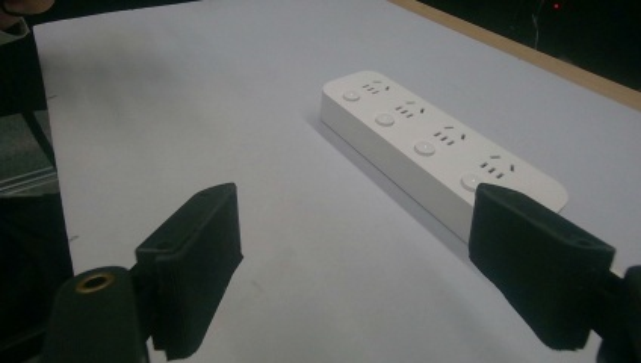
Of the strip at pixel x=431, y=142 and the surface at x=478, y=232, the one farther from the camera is the strip at pixel x=431, y=142.
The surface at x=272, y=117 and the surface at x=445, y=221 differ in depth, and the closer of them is the surface at x=445, y=221.
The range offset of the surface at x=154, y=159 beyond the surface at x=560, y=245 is 19.6 centimetres.
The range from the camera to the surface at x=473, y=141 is 24.5 centimetres.
